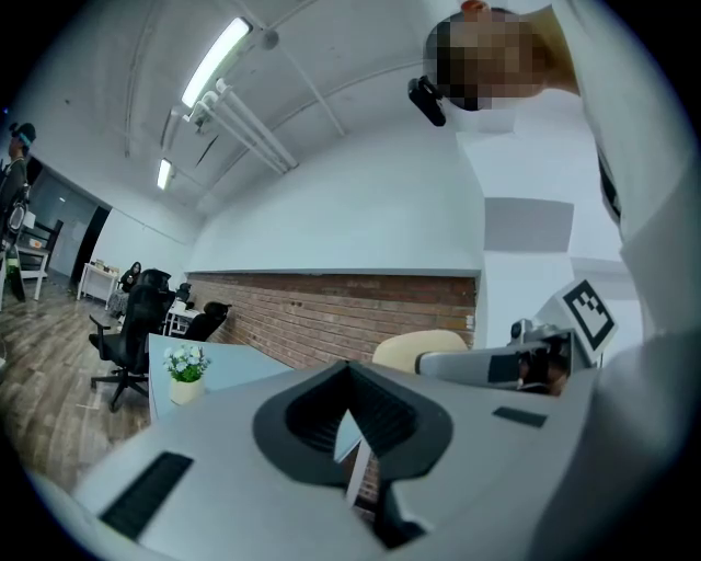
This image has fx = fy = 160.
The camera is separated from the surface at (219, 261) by 188.7 centimetres.
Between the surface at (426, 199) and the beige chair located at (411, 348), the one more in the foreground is the beige chair located at (411, 348).
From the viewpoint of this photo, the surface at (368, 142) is 125.7 centimetres away.
